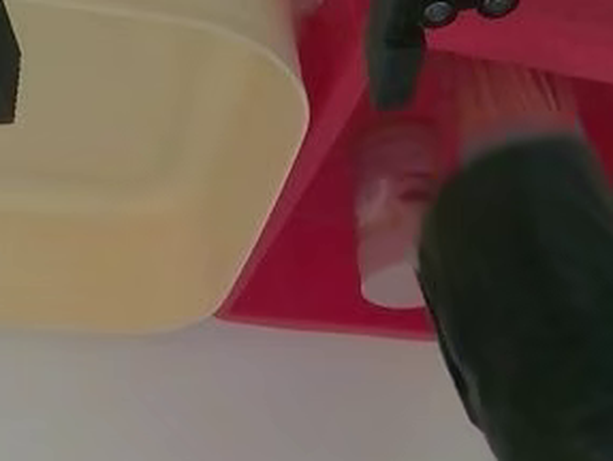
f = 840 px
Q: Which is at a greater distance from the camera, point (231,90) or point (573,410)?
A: Point (231,90) is more distant.
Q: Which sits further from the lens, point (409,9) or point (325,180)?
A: Point (325,180) lies farther out.
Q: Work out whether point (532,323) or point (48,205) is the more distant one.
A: Probably point (48,205).
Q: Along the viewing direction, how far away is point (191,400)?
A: That's 476 millimetres.
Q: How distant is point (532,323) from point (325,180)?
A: Estimated: 258 millimetres.
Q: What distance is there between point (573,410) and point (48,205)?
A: It comes to 333 millimetres.
